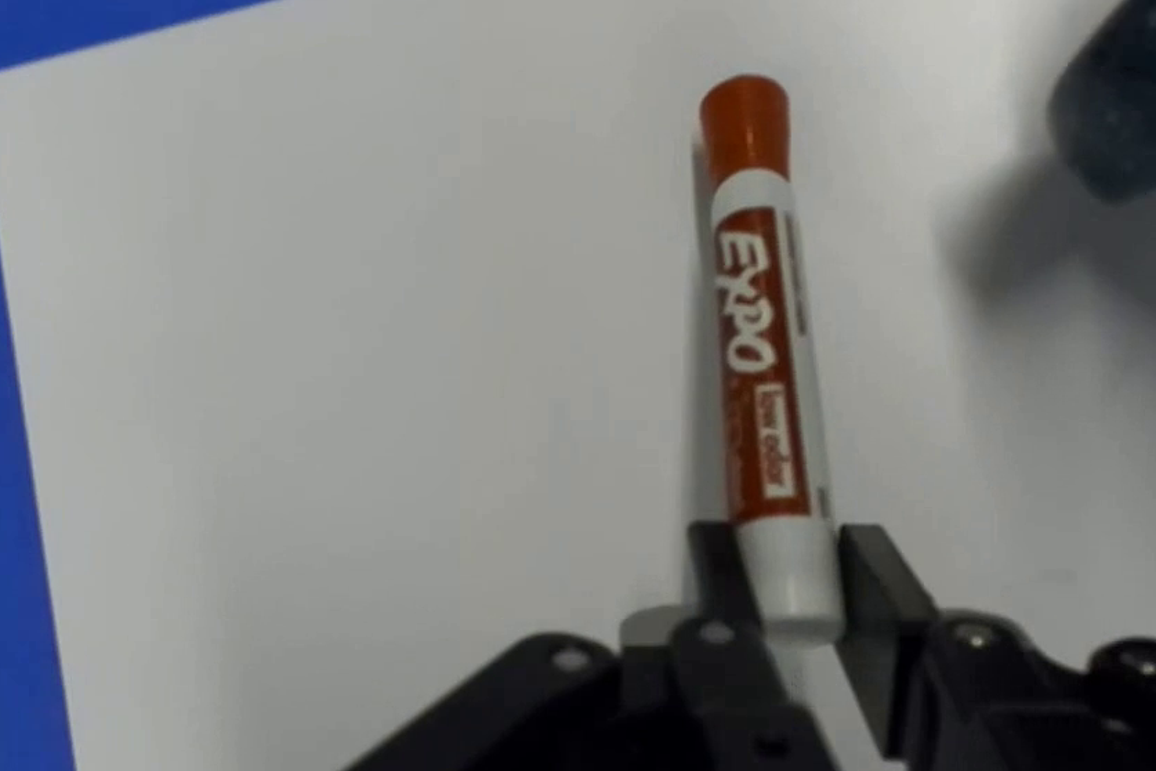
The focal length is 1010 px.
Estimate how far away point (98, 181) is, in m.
0.254
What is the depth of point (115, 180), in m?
0.253
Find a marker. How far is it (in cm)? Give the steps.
Position in the image: (779, 487)
Edge pixels: (721, 366), (813, 356)
Size in pixels = sqrt((813 - 721)^2 + (366 - 356)^2) = 93 px
Real size: about 1.7 cm
Depth = focal length * real size / size in pixels = 1010 * 1.7 / 93 = 18.5 cm
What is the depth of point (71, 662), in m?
0.255
